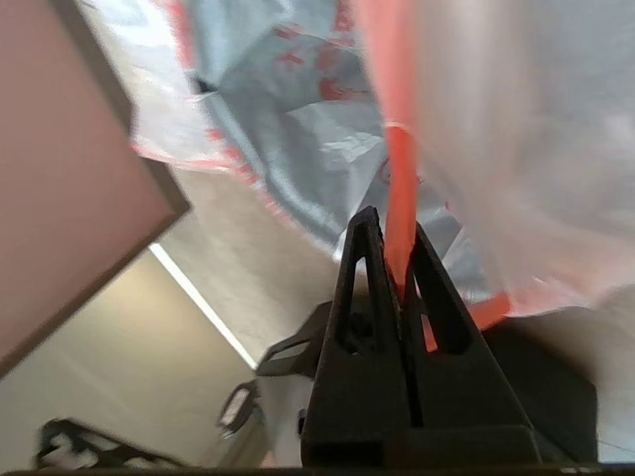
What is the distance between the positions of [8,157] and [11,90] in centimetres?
8.7

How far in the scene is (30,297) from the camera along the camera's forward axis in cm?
64.2

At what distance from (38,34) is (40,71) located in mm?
49

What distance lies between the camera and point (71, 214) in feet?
2.206

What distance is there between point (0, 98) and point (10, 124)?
3.4cm

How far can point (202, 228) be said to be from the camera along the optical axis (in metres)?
0.929

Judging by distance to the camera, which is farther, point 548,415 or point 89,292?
point 89,292

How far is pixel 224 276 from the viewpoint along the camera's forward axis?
104.3 cm

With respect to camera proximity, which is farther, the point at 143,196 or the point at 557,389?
the point at 143,196

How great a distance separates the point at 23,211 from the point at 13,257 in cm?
6.5

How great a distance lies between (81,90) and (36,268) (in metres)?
0.270

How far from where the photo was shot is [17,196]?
61.2 cm

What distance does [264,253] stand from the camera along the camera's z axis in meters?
0.876

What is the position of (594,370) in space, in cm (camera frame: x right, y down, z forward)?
(40.1, 19.2, 57.8)

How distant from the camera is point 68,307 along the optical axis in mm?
684

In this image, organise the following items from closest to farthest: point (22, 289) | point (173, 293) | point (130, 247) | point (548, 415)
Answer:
1. point (548, 415)
2. point (22, 289)
3. point (130, 247)
4. point (173, 293)

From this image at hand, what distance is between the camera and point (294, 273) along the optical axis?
873 mm

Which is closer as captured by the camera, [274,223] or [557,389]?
[557,389]

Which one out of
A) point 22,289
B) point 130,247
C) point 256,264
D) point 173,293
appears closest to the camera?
point 22,289

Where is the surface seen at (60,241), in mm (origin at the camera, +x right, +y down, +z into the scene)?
(-383, 6, 664)

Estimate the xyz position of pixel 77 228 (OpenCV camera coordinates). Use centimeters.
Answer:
(-36.9, -1.4, 68.2)

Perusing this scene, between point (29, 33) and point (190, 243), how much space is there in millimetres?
518

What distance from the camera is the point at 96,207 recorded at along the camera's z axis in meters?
0.701
